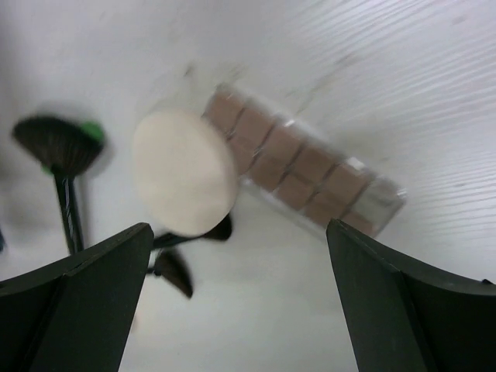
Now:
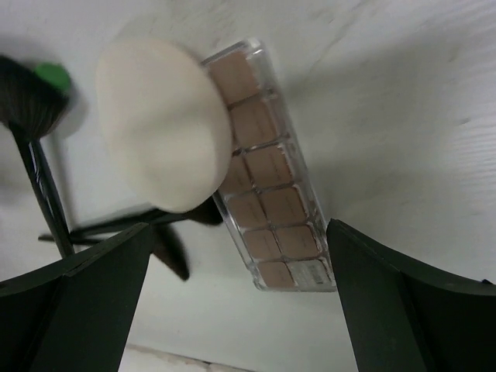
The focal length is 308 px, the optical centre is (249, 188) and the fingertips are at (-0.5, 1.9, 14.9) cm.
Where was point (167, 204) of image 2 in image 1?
[181, 229]
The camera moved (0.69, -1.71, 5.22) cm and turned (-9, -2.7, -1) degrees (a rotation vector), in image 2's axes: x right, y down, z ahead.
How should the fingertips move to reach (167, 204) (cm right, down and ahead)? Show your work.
Match in image 1: (181, 229)
Lens distortion: small
Corrected for the turn = (181, 229) rotated by (9, 2.7, 1) degrees = (196, 179)
Parallax in x = 196 - 167 = 29 px
Pixels from centre = 196 - 249 = -53 px
Depth = (focal length * move right - pixels from centre * move ahead) / parallax = (308 * 0.69 - (-53) * 5.22) / 29 = (212.52 - (-276.66)) / 29 = 489.18 / 29 = 16.9 cm
Right of the camera = (x - centre x) * depth / focal length = (167 - 249) * 16.9 / 308 = -4.5 cm
Down from the camera = (y - centre y) * depth / focal length = (204 - 188) * 16.9 / 308 = 0.9 cm
From the fingertips = (right, down, depth) - fingertips = (-4.5, 0.9, 16.9) - (-0.5, 1.9, 14.9) = (-4.0, -1.0, 2.0) cm
If I closed now, would that point be between the fingertips? no
